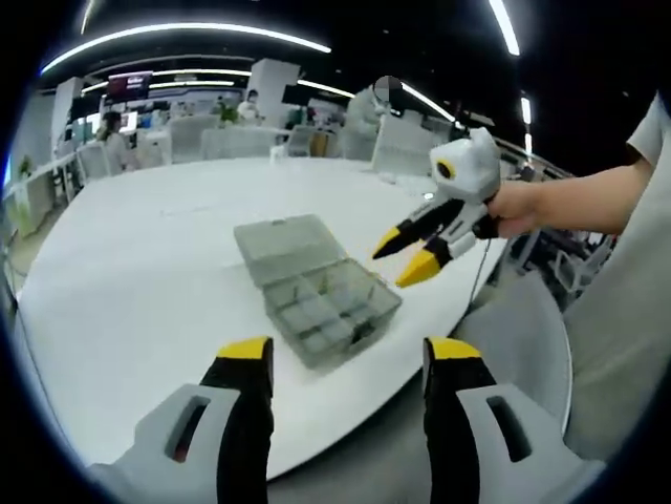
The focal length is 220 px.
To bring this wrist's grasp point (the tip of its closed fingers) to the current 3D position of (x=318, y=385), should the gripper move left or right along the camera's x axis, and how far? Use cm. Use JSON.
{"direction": "left", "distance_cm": 2.9}

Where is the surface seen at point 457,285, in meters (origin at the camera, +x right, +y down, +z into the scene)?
(0.254, 0.092, 0.453)

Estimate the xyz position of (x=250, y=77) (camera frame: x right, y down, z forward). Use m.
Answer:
(-2.065, -3.614, 3.485)

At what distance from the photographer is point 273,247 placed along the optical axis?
0.345m

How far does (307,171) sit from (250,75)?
459.1 centimetres

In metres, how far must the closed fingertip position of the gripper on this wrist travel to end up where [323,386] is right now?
0.148

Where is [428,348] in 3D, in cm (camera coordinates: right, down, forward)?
(3.9, 4.9, 9.2)

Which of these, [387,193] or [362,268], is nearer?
[362,268]

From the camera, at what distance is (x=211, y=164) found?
2.956 ft

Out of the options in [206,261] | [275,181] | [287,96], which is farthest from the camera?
[287,96]

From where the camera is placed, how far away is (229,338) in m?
0.238

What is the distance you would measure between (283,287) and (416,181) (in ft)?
4.462

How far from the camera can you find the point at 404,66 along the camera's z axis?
3.376 metres

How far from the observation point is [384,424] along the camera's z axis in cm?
19.3

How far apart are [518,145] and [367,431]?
19.668ft

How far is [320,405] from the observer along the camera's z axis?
0.642 feet

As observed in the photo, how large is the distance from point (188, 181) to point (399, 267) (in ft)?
2.582

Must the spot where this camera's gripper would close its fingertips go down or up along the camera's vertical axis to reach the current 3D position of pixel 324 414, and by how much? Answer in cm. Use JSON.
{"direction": "down", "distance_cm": 13.1}

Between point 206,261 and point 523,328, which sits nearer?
point 523,328

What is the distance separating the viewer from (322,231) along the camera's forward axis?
412 mm

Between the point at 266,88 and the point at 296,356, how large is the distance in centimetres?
506.2

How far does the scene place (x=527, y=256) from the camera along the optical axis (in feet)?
7.050

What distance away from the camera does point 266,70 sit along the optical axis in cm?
338.5

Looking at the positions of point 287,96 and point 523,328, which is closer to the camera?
point 523,328

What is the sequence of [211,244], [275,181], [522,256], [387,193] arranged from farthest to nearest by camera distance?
1. [522,256]
2. [387,193]
3. [275,181]
4. [211,244]

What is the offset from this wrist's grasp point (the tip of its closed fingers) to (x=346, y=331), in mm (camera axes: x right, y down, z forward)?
(4, 46, 112)

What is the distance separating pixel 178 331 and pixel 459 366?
31.1 centimetres
